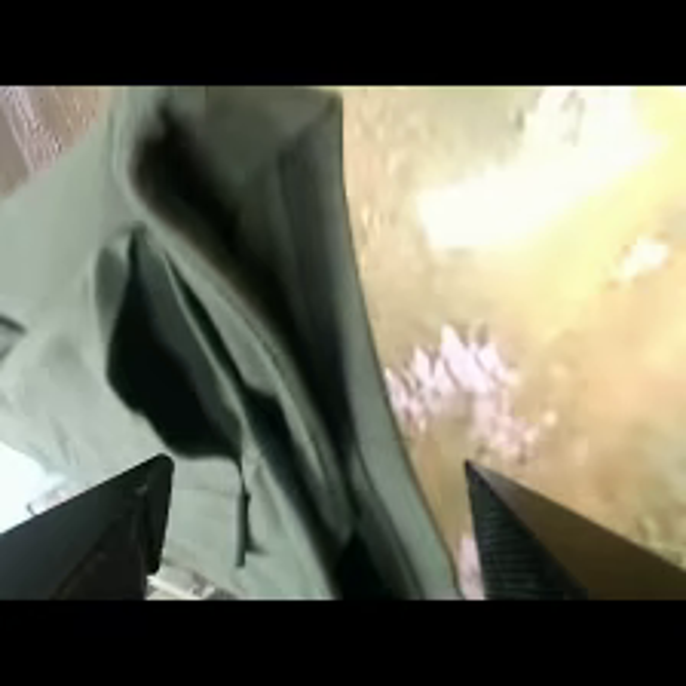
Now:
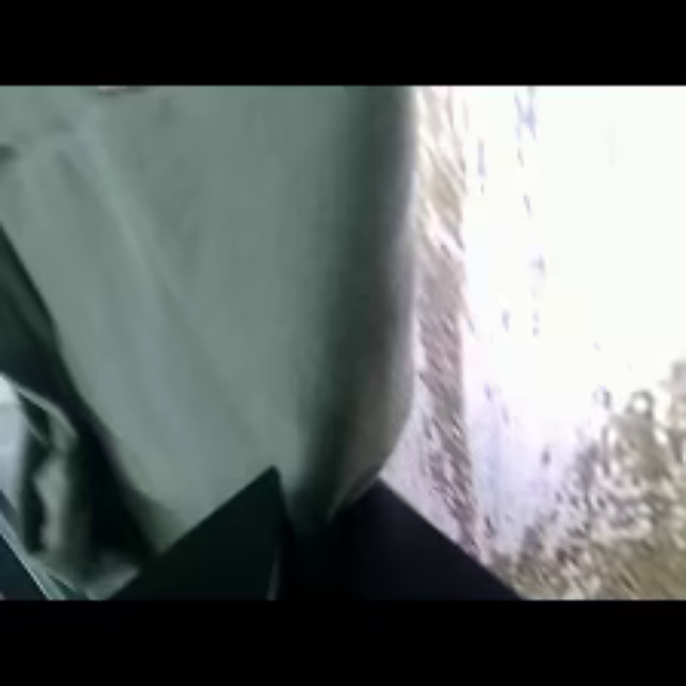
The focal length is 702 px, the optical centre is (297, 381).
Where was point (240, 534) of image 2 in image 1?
on the gripper
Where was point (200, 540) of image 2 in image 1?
on the gripper
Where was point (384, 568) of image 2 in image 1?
on the gripper
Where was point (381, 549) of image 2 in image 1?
on the gripper
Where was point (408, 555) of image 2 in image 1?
on the gripper
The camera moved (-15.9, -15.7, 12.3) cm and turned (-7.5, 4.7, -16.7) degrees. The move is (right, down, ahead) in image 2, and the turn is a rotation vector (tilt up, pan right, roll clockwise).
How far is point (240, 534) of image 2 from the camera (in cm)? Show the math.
In image 1: it moves with the camera, so can't triangulate
Depth ≈ 11.9 cm
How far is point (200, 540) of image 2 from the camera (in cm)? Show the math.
In image 1: it moves with the camera, so can't triangulate
Depth ≈ 11.7 cm
